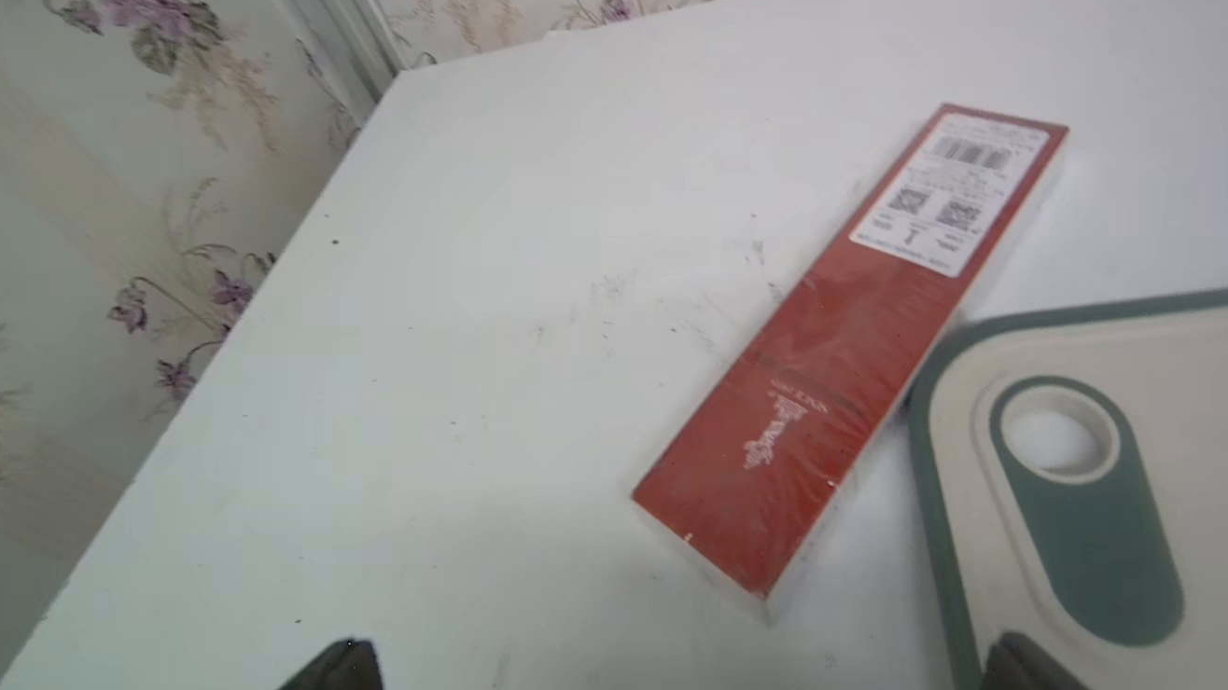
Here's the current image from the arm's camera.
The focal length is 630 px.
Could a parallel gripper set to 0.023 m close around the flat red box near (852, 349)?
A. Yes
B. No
B.
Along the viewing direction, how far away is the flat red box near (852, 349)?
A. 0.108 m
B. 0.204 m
B.
